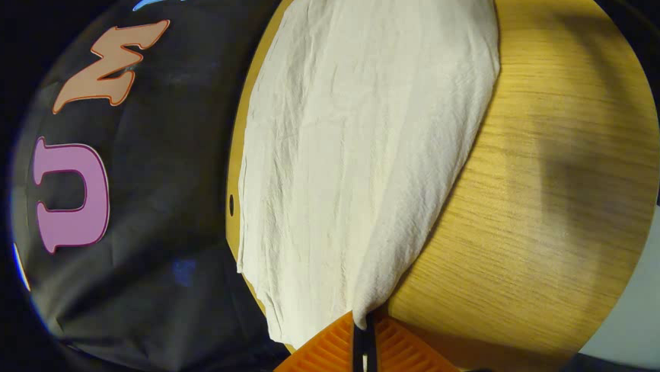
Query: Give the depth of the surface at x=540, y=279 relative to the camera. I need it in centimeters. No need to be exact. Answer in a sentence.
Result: Seen from the camera, the surface at x=540, y=279 lies at a depth of 6 centimeters.
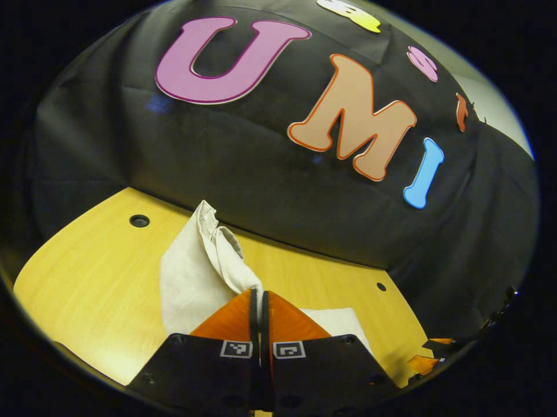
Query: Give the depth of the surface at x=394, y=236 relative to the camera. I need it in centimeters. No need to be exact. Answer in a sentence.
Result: Seen from the camera, the surface at x=394, y=236 lies at a depth of 60 centimeters.
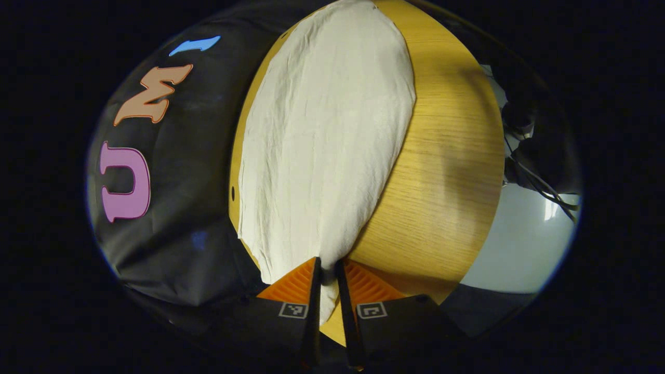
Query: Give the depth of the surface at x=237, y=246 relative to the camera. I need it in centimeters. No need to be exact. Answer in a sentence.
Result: Seen from the camera, the surface at x=237, y=246 lies at a depth of 54 centimeters.
